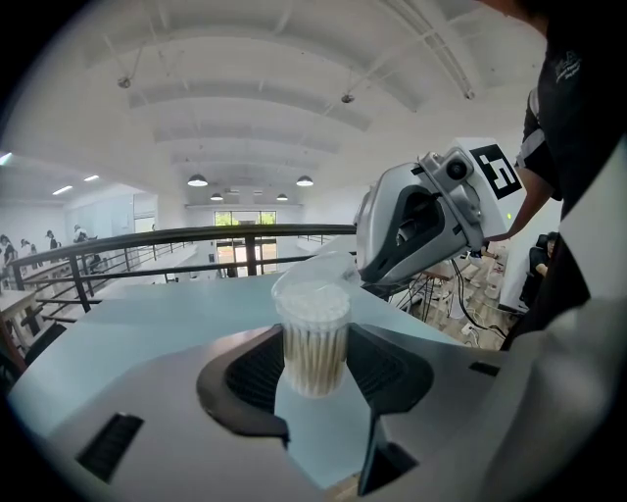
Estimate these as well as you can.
### distance from camera to the surface at column 424, row 192?
A: 0.11 m
B: 0.06 m
C: 0.20 m
D: 0.03 m
A

### Where along the depth axis is the surface at column 321, row 179, counting from the camera?
A: 5.41 m
B: 2.82 m
A

### The surface at column 422, row 139 is how far from the camera?
A: 2.30 m
B: 1.19 m
C: 0.61 m
A

### Please report the distance between the lens and the surface at column 362, row 118.
A: 2.82 m
B: 1.62 m
A

### Is the surface at column 362, row 247 less than 0.06 m out from the lens?
A: No
B: Yes
A

### Quick one: depth of the surface at column 345, row 196?
A: 24.91 m
B: 14.36 m
C: 4.78 m
D: 8.28 m
C

